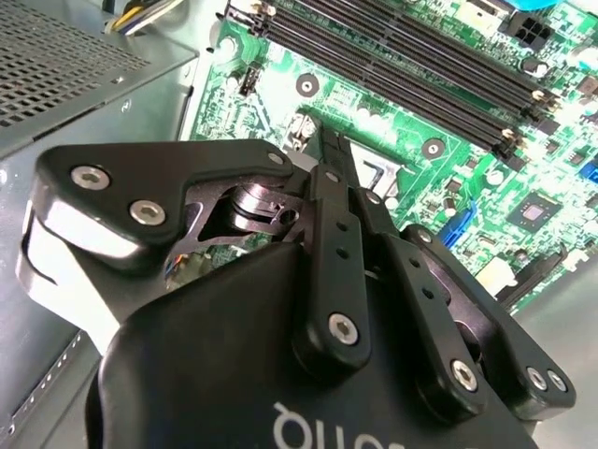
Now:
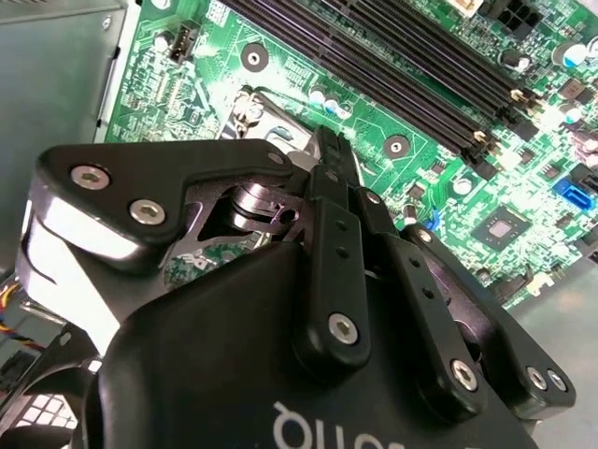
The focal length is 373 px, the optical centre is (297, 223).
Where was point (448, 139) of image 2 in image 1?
[479, 139]
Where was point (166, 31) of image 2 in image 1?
[234, 71]
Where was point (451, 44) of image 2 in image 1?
[475, 59]
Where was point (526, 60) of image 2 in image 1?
[543, 66]
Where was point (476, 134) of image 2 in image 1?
[505, 132]
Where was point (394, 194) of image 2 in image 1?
[434, 189]
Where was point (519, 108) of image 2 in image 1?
[541, 106]
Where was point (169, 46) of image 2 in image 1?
[238, 84]
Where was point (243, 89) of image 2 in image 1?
[298, 112]
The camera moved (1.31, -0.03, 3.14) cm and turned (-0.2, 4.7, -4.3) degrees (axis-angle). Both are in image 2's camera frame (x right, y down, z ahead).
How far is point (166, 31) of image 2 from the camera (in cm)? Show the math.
In image 1: (234, 71)
Lens distortion: small
Corrected for the turn = (234, 71) rotated by (0.2, -4.7, 4.3) degrees = (214, 61)
Disparity in x = 214 - 166 = 48 px
Pixels from centre = 214 - 297 = -83 px
Depth = (focal length · move right - pixels from centre · move ahead) / disparity = (373 · 1.31 - (-83) · 3.14) / 48 = (488.63 - (-260.62)) / 48 = 749.25 / 48 = 15.6 cm
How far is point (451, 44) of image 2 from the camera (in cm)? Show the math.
In image 1: (475, 59)
Lens distortion: small
Corrected for the turn = (475, 59) rotated by (0.2, -4.7, 4.3) degrees = (450, 76)
Disparity in y = 76 - 44 = 32 px
Pixels from centre = 76 - 223 = -147 px
Depth = (focal length · move down - pixels from centre · move ahead) / disparity = (373 · (-0.03) - (-147) · 3.14) / 32 = (-11.19 - (-461.58)) / 32 = 450.39 / 32 = 14.1 cm
